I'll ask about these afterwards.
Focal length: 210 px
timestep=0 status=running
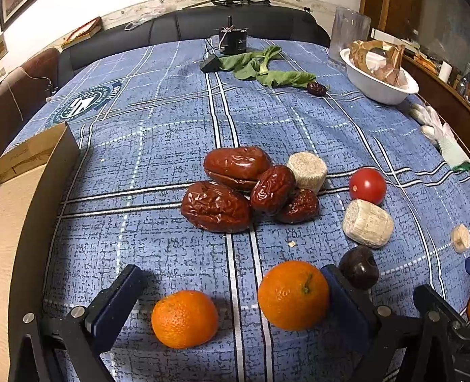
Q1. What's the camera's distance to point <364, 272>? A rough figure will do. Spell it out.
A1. Nine centimetres

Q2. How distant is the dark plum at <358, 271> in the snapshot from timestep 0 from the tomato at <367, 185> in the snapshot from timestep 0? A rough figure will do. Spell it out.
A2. Six centimetres

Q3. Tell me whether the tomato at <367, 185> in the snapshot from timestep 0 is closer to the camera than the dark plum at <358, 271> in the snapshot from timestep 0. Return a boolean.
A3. False

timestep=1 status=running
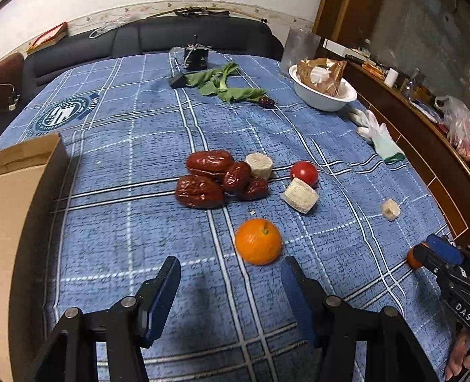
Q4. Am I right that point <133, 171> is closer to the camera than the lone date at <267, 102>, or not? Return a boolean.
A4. True

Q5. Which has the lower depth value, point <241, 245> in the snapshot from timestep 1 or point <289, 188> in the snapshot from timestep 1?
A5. Point <241, 245> in the snapshot from timestep 1

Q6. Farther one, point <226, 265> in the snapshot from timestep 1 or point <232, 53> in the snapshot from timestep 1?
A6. Point <232, 53> in the snapshot from timestep 1

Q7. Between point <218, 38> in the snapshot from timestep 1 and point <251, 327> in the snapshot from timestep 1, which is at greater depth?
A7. Point <218, 38> in the snapshot from timestep 1

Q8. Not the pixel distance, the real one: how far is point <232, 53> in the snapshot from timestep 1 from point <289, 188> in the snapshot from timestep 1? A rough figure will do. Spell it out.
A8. One hundred twenty-four centimetres

